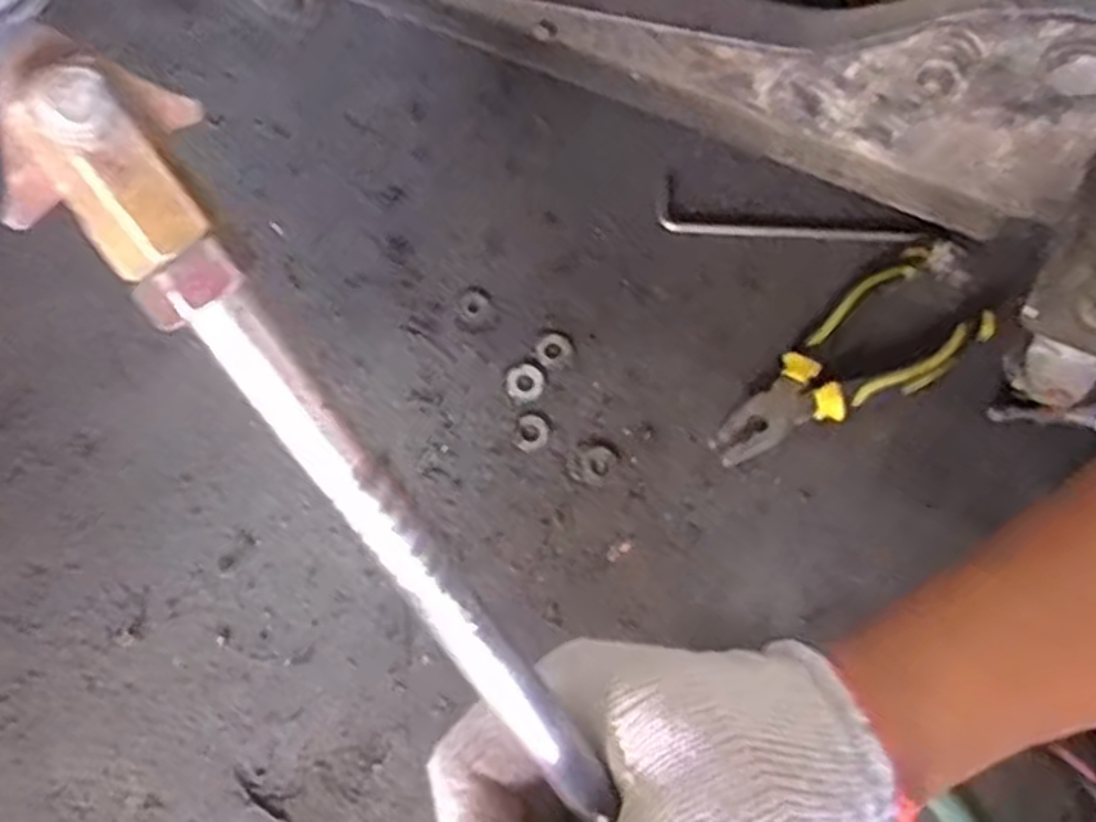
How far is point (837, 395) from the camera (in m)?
0.601
